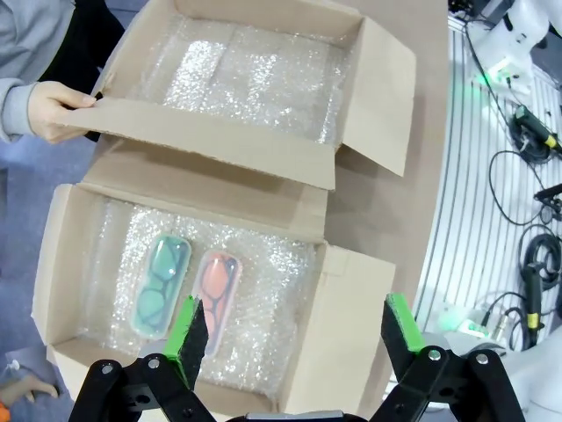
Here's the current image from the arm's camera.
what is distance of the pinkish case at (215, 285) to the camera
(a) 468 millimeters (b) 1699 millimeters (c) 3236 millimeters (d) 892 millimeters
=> a
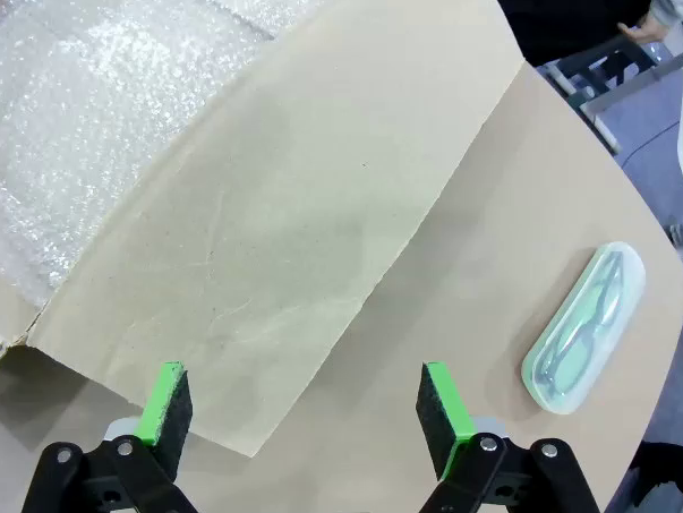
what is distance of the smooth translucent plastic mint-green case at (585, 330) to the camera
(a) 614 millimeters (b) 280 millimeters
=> b
